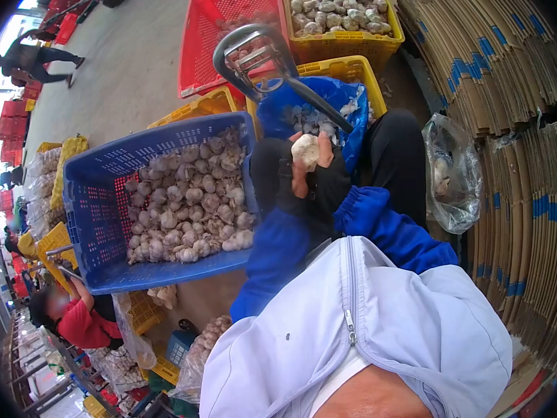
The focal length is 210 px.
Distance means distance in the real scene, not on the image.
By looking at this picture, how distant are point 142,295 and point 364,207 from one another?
4.955ft

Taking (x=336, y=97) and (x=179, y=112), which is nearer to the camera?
(x=336, y=97)

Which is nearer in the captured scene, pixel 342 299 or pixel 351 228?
pixel 342 299

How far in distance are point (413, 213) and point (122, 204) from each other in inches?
36.77

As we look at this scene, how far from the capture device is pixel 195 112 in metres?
0.657

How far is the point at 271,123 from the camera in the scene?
1.620ft

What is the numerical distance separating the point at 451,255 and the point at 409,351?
0.222 metres

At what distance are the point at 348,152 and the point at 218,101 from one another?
18.29 inches

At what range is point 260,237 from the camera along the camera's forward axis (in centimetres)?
36.8

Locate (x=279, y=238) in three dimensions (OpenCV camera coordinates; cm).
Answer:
(0.1, 4.9, 35.8)

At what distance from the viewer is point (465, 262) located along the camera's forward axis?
61.9cm

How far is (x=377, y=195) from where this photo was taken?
310 millimetres

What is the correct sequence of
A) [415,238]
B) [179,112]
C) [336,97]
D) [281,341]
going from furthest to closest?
[179,112]
[336,97]
[415,238]
[281,341]

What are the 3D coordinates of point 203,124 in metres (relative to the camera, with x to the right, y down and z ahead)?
(-0.202, -0.226, 0.521)

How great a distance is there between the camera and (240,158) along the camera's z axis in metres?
0.589

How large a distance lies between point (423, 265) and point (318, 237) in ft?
0.614

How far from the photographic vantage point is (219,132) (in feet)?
1.906

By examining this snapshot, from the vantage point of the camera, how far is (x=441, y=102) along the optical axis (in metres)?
0.557

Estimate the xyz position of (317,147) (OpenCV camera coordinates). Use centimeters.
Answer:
(6.2, -9.8, 32.7)

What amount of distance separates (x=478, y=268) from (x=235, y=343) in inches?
33.31

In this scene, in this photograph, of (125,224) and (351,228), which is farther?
(125,224)

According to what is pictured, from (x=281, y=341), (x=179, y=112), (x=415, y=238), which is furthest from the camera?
(x=179, y=112)

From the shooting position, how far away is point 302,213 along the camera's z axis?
1.156ft
